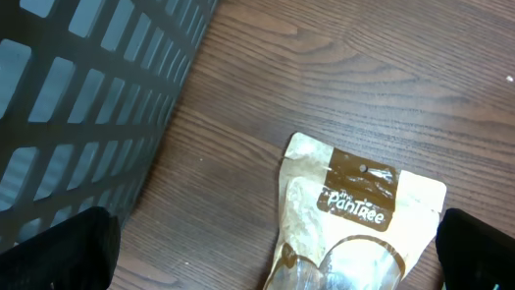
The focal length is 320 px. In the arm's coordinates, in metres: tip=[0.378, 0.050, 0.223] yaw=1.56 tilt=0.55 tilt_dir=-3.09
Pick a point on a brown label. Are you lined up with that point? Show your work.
Brown label: at (358, 196)
Going straight down, the gripper lands at: (273, 169)
Gap right in the image ~ 0.081 m
Gap up in the image ~ -0.022 m
Image right, in the arm's axes = (cos(yaw), sin(yaw)) = (cos(1.56), sin(1.56)) = (0.011, 1.000)
Image up, in the arm's axes = (-sin(yaw), cos(yaw)) = (-1.000, 0.011)
Move = gap right * image right + gap up * image up = 0.081 * (0.011, 1.000) + (-0.022) * (-1.000, 0.011) = (0.023, 0.081) m
Target = tip + move = (0.378, 0.050) + (0.023, 0.081) = (0.401, 0.131) m
Distance to move = sqrt(0.023**2 + 0.081**2) = 0.084 m
Lined up (within 0.02 m)? 0.084 >= 0.02, so no
